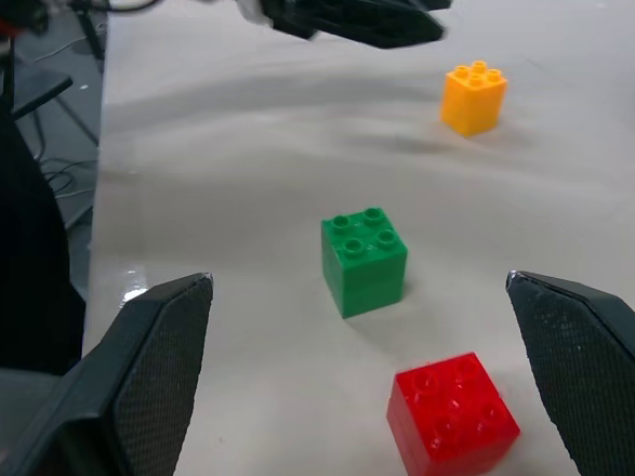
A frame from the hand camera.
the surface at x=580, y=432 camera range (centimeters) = 7.3
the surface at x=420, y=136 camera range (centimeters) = 30.3
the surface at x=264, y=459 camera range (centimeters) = 15.4
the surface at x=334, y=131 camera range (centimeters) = 30.9
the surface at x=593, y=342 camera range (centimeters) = 7.0
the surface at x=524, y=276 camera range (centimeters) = 9.3
